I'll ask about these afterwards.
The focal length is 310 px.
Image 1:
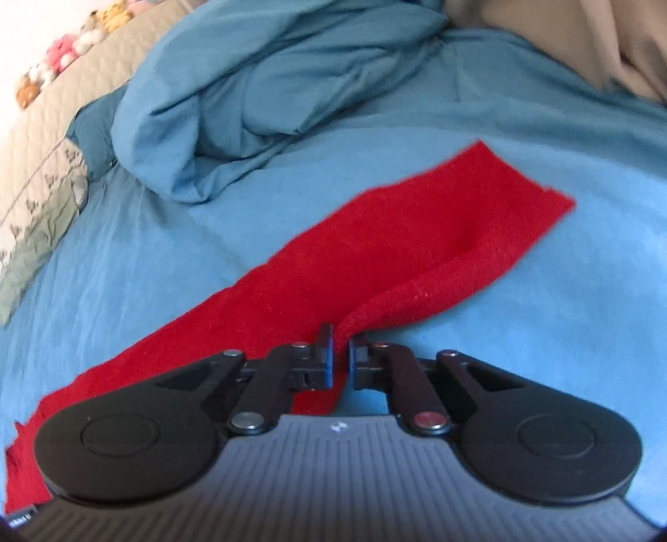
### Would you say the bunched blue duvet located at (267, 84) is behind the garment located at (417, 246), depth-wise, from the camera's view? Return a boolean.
True

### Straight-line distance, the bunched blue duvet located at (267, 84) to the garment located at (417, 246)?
20.4 centimeters

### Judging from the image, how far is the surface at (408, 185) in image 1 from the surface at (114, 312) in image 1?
26.8 centimeters

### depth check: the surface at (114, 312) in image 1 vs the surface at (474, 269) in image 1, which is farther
The surface at (114, 312) in image 1

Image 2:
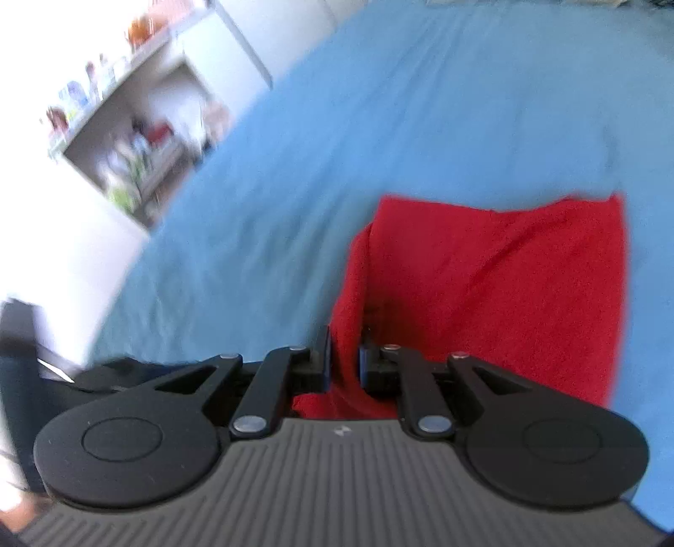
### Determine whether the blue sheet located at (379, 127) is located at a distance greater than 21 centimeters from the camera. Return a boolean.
True

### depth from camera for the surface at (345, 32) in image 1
25.8 centimeters

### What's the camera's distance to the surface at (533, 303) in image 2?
18.9 centimeters

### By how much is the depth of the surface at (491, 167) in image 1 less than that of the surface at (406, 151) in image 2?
18.9 centimeters

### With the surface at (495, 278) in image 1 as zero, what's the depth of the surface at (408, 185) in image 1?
4.8 centimeters

